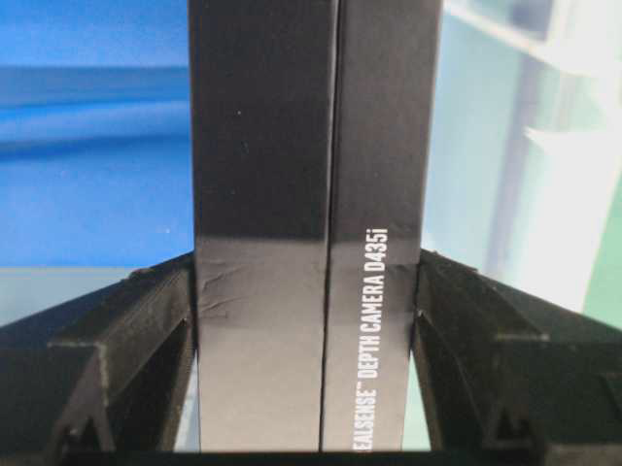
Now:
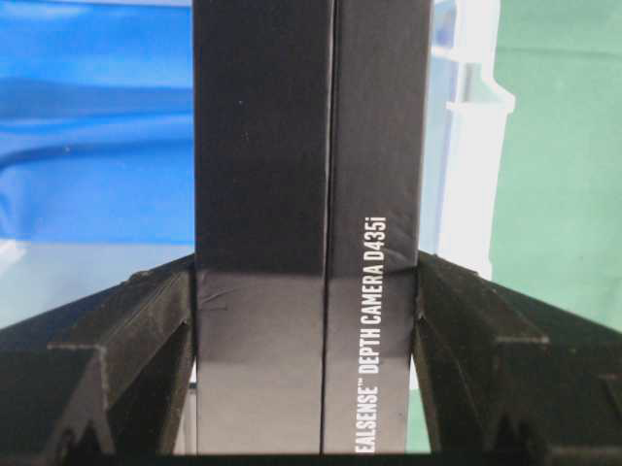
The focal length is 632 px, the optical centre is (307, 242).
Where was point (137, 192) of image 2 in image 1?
[85, 205]
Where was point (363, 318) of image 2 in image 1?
moved
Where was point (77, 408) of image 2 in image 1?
on the gripper
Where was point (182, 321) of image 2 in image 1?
on the gripper
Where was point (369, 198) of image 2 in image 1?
moved
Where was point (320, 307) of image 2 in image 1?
moved
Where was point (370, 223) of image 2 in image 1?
moved
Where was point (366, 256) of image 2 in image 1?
moved
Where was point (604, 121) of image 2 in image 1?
out of view
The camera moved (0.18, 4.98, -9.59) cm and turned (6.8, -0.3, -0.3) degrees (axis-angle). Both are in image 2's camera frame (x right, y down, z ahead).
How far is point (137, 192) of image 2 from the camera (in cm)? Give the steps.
In image 1: (85, 205)
Lens distortion: small
Corrected for the turn = (85, 205) rotated by (-6.8, 0.3, 0.3) degrees = (89, 279)
Disparity in y = 279 - 192 = 87 px
Pixels from centre = 279 - 242 = 37 px
Depth = (focal length × move down - pixels from centre × move ahead) / disparity = (632 × 4.98 - 37 × (-9.59)) / 87 = (3147.36 - (-354.83)) / 87 = 3502.19 / 87 = 40.3 cm
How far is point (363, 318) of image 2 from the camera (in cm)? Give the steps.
In image 1: it moved, so can't triangulate
Depth by eye ≈ 14.2 cm
